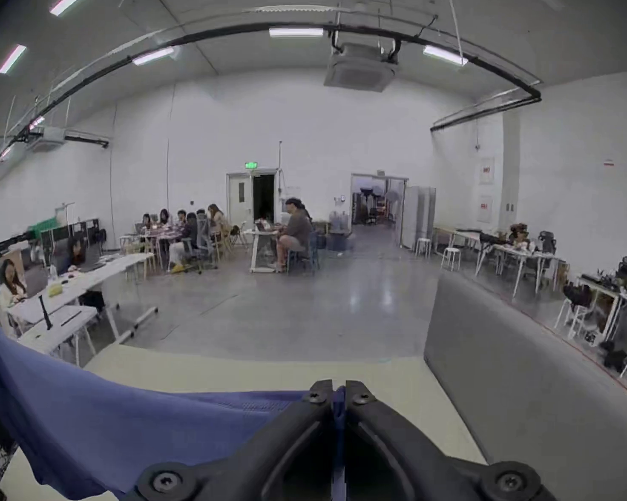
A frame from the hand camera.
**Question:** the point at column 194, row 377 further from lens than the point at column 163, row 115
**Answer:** No.

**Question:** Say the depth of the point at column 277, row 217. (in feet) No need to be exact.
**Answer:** Depth: 22 ft.

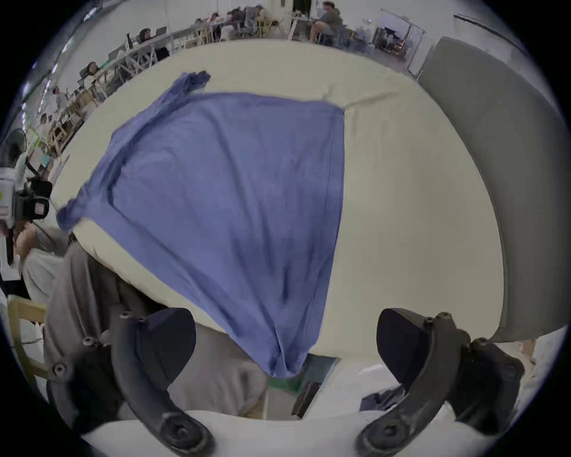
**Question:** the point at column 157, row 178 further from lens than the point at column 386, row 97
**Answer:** No.

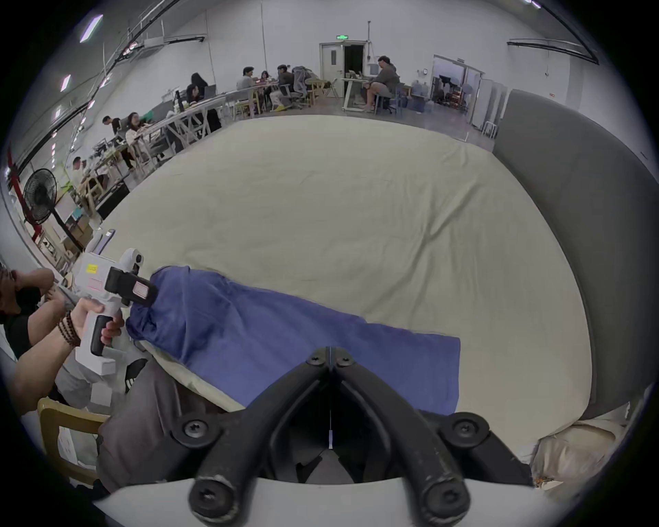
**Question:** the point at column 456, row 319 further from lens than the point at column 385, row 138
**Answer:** No.

